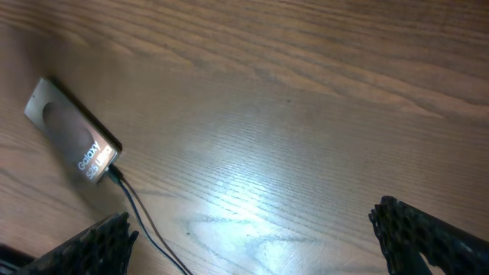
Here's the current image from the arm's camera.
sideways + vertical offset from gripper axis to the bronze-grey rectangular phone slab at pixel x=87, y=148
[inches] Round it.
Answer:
9 to the left and 4 down
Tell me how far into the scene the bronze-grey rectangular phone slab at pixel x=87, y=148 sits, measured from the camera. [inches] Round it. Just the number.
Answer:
14
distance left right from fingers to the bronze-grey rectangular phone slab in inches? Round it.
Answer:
9 to the left
